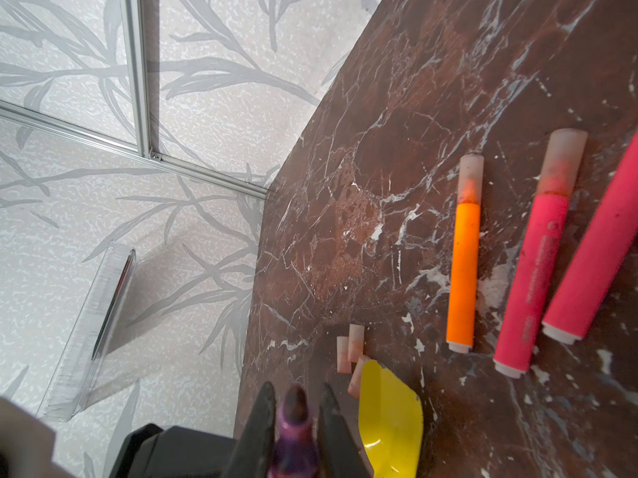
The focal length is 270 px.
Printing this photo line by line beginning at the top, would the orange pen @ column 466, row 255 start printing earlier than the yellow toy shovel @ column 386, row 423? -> yes
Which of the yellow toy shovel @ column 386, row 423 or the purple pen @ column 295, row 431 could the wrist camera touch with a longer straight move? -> the yellow toy shovel
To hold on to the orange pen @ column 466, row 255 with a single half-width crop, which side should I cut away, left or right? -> left
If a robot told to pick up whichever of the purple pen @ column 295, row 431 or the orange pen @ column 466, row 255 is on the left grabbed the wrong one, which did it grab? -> the orange pen
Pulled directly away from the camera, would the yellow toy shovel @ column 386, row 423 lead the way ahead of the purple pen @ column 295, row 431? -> yes
